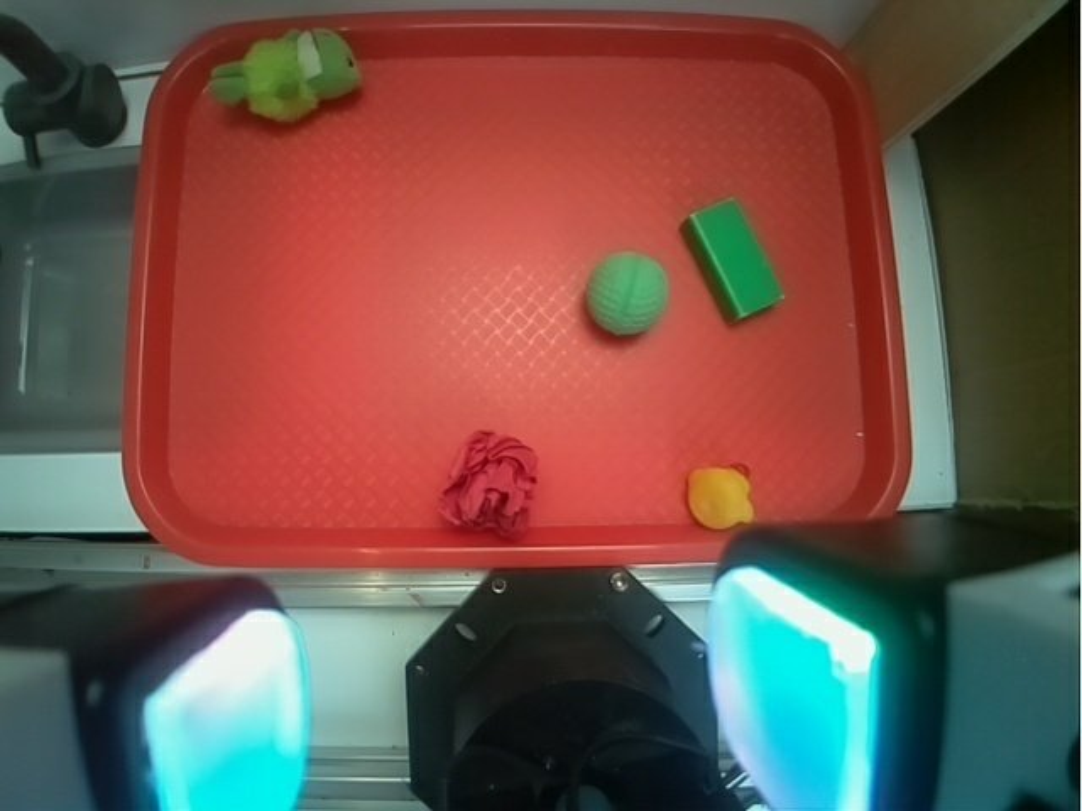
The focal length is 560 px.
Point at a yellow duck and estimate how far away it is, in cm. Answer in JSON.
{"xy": [721, 494], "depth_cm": 28.5}
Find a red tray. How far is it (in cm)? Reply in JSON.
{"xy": [508, 100], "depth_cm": 31.7}
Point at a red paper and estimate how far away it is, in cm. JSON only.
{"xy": [491, 484], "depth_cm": 27.6}
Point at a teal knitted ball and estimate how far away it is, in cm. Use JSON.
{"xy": [628, 293], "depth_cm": 28.2}
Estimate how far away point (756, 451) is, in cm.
30.0
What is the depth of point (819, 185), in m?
0.314
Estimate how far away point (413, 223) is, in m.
0.310
